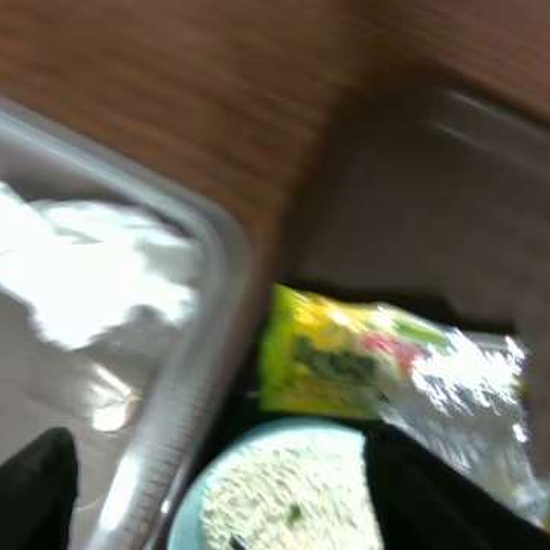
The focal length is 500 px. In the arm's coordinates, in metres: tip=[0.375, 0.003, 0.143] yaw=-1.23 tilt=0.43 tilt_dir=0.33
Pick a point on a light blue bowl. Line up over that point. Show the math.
Light blue bowl: at (190, 524)
Spot straight below the gripper: (217, 335)
Error right in the picture ≈ -0.012 m
Error up in the picture ≈ -0.087 m
Picture right, in the arm's axes = (cos(yaw), sin(yaw)) = (cos(-1.23), sin(-1.23)) = (0.334, -0.942)
Picture up, in the arm's axes = (-sin(yaw), cos(yaw)) = (0.942, 0.334)
Move = error right * picture right + error up * picture up = -0.012 * (0.334, -0.942) + (-0.087) * (0.942, 0.334) = (-0.086, -0.018) m
Goal = tip + move = (0.375, 0.003) + (-0.086, -0.018) = (0.289, -0.015) m
Distance to move = sqrt((-0.086)^2 + (-0.018)^2) = 0.088 m
Lined up already (within 0.02 m)? 0.088 >= 0.02, so no
